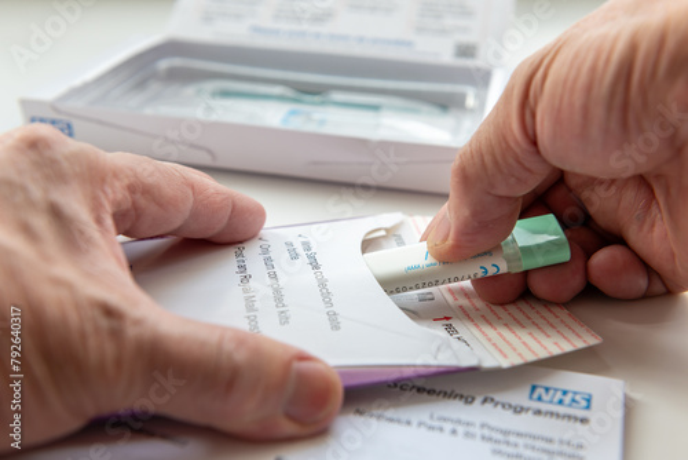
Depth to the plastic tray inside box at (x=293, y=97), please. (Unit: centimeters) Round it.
42 cm
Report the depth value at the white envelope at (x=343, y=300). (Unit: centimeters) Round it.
26 cm
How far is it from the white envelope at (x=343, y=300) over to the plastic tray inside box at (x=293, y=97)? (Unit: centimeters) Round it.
18 cm
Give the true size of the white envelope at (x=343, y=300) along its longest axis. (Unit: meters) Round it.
0.13 m
